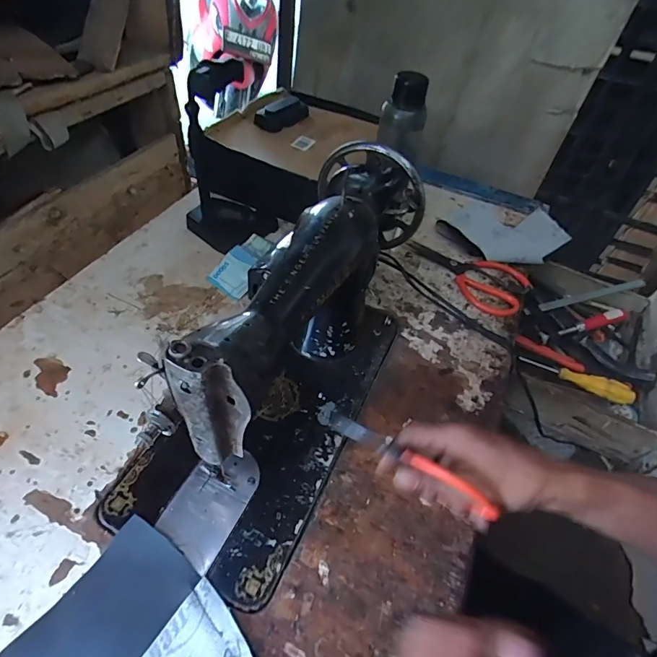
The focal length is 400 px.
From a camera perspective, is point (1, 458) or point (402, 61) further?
point (402, 61)

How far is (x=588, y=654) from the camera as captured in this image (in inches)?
15.88

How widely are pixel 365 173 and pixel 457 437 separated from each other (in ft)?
0.949

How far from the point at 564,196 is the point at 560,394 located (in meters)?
1.158

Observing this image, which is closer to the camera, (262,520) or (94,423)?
(262,520)

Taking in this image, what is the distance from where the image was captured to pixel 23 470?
1.258ft

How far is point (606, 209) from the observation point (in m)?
1.426

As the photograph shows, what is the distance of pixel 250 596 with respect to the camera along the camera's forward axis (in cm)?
33.5

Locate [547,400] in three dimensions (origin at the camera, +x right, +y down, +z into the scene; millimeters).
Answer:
(327, 107, 603)

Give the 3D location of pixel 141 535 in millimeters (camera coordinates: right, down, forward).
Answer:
(-163, 181, 354)

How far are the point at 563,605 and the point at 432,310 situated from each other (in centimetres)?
39.1

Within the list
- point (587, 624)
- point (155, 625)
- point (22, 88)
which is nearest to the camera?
point (155, 625)

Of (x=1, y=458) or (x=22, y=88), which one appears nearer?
(x=1, y=458)

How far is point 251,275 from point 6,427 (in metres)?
0.293

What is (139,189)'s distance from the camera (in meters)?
0.756

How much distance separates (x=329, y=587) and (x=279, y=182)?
548mm

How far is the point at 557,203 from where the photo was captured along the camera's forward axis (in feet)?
4.805

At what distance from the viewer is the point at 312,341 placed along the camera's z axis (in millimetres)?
493

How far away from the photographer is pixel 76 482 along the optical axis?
382mm

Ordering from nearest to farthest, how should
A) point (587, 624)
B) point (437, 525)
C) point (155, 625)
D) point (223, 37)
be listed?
point (155, 625)
point (437, 525)
point (587, 624)
point (223, 37)

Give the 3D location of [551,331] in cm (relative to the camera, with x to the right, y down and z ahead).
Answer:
(38.7, 0.4, 70.2)

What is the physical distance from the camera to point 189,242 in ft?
2.040

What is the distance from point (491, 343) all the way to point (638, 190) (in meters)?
1.334
